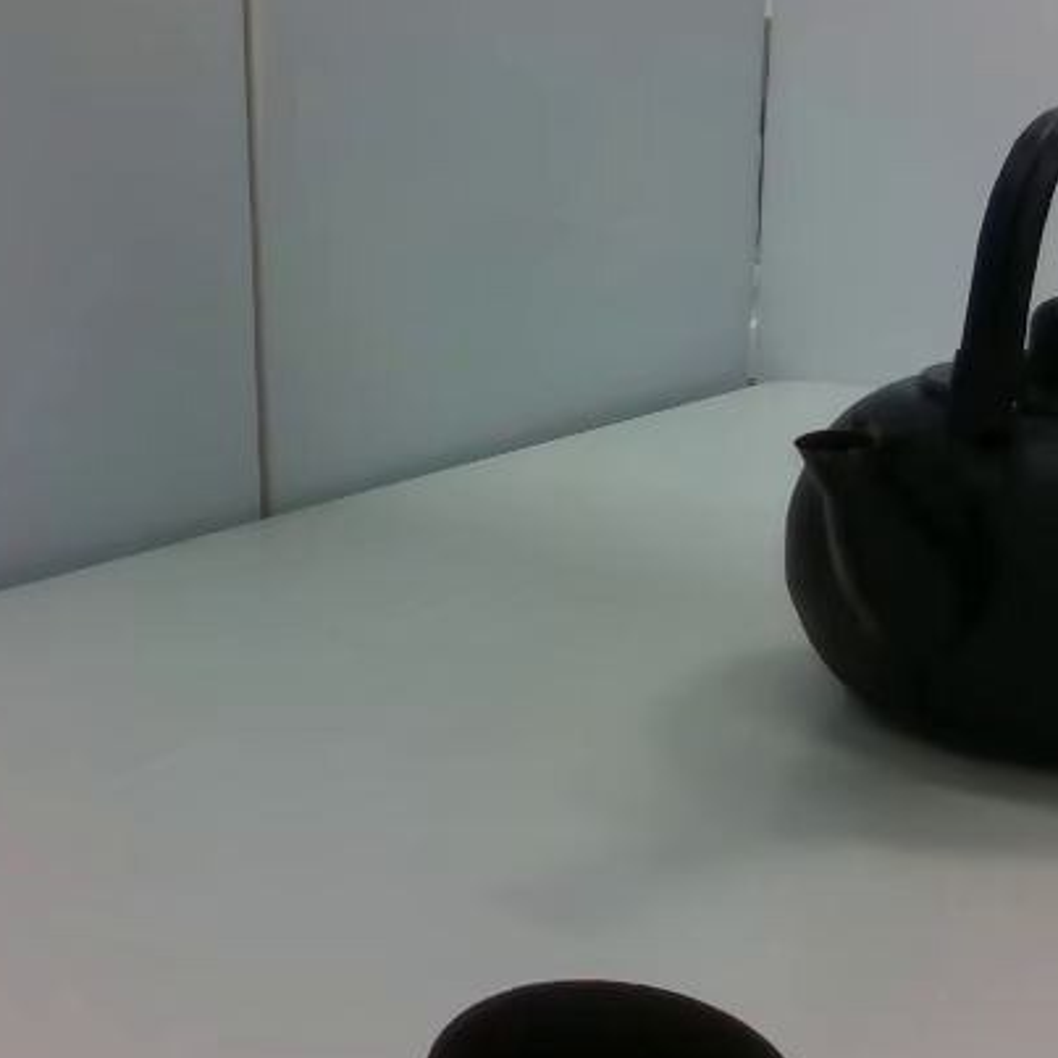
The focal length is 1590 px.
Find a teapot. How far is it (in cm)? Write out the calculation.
Pixel: (1006, 521)
Edges: (1005, 161), (1005, 760)
Span in the image = 760 − 161 = 599 px
True span ≈ 14.2 cm
Distance from the camera = focal length × true span ÷ span in the image = 1590 × 14.2 ÷ 599 = 37.7 cm
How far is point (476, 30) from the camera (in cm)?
71.5
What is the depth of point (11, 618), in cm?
53.4
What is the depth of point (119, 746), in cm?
42.3
